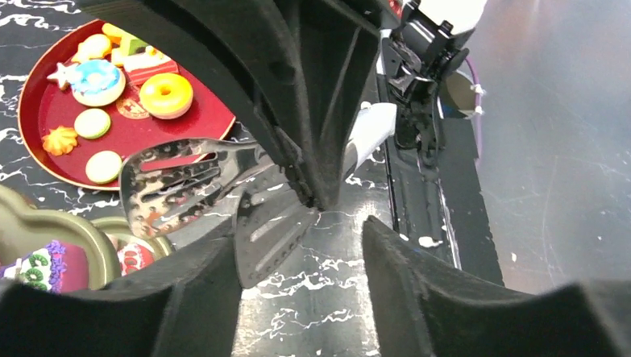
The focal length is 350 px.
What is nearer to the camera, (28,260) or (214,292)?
(214,292)

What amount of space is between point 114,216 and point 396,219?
0.348 metres

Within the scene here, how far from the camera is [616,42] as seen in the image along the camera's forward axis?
0.591 m

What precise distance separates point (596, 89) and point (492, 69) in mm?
165

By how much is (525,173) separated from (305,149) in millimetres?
457

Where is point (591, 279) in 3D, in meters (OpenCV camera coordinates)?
(0.337, 0.123, 0.425)

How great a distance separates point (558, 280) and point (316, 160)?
0.431 meters

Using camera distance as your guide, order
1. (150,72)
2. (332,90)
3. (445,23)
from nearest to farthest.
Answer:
(332,90), (445,23), (150,72)

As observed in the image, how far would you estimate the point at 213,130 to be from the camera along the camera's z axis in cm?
47.8

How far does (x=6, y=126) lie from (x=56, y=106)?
0.070 m

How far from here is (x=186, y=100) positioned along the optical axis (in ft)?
1.532

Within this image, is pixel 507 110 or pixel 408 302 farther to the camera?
pixel 507 110

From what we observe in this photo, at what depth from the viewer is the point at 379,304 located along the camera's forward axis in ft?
0.384

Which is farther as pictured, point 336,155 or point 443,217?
point 443,217

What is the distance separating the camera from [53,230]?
0.285 metres

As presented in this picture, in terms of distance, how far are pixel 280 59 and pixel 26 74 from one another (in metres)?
0.597

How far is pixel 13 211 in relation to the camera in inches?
11.32

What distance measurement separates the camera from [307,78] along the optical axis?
0.422 ft

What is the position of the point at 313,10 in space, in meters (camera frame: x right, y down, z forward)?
(-0.001, -0.053, 0.110)

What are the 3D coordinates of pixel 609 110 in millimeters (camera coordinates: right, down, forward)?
(449, -103, 531)

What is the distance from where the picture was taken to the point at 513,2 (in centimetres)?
61.8

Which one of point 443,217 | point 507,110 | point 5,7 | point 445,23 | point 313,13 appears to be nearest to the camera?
point 313,13

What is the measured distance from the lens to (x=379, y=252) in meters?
0.116
